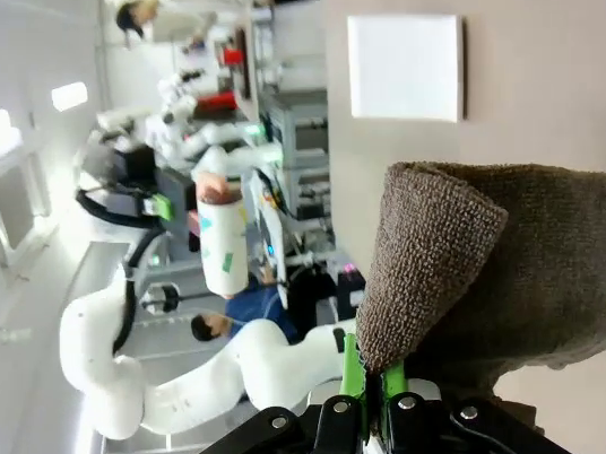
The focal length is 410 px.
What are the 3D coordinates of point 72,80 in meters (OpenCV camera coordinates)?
(-2.481, -1.613, 3.811)

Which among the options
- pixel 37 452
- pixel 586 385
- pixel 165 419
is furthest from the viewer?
pixel 37 452

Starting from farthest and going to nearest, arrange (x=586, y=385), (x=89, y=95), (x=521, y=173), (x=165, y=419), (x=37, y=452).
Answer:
(x=89, y=95) > (x=37, y=452) > (x=165, y=419) > (x=586, y=385) > (x=521, y=173)

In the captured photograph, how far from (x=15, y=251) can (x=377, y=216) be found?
278.8cm

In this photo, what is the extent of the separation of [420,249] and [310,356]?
69.8 cm

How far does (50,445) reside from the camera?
7.205 feet

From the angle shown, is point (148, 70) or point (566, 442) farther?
point (148, 70)

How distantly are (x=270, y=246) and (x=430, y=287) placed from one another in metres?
2.435

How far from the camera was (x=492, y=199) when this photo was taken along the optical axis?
0.392ft

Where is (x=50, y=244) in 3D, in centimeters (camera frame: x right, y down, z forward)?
(-210.9, 13.3, 300.5)

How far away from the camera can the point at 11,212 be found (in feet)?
8.037

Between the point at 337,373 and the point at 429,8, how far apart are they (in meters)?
0.648

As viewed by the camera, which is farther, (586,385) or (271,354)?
(271,354)

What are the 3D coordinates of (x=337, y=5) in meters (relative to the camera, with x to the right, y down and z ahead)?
(0.063, -0.393, 0.658)

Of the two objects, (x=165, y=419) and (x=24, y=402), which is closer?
(x=165, y=419)

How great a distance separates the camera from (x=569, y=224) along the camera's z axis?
4.64 inches

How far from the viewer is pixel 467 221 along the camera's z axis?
103 millimetres

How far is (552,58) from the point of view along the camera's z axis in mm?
249

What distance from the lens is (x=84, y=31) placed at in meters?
4.189

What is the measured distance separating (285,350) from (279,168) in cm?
145.7

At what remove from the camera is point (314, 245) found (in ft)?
8.107

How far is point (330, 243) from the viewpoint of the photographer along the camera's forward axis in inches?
97.94

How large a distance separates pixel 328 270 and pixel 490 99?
7.219 ft
